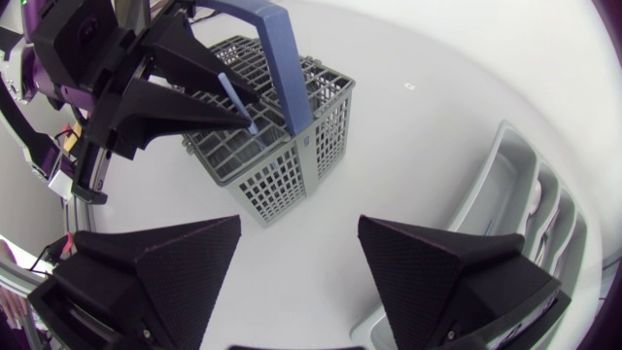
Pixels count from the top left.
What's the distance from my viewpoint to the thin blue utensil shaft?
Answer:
0.122 meters
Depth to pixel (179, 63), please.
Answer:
0.108 meters
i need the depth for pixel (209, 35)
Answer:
0.610 meters
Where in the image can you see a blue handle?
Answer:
(288, 82)
